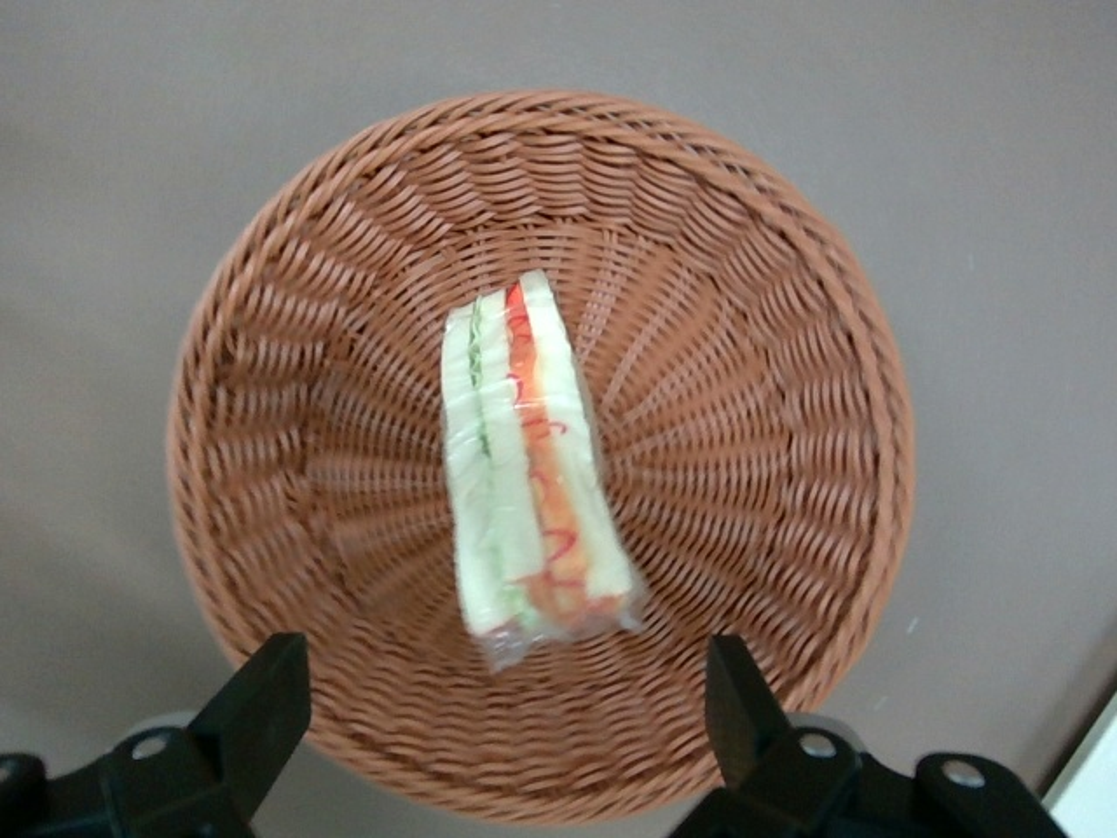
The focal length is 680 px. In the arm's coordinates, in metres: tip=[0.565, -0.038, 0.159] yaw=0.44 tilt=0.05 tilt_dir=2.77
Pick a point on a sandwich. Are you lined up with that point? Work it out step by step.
Sandwich: pixel (524, 479)
Where the gripper would land: (523, 597)
Error right in the picture ≈ 0.000 m
Error up in the picture ≈ 0.030 m
Picture right, in the arm's axes = (cos(yaw), sin(yaw)) = (cos(0.44), sin(0.44)) = (0.905, 0.426)
Picture up, in the arm's axes = (-sin(yaw), cos(yaw)) = (-0.426, 0.905)
Move = error right × picture right + error up × picture up = 0.000 × (0.905, 0.426) + 0.030 × (-0.426, 0.905) = (-0.013, 0.027) m
New position = tip + move = (0.565, -0.038) + (-0.013, 0.027) = (0.552, -0.011) m
Length of the move = √((-0.013)² + 0.027²) = 0.030 m
Lined up (within 0.02 m)? 0.030 ≥ 0.02, so no
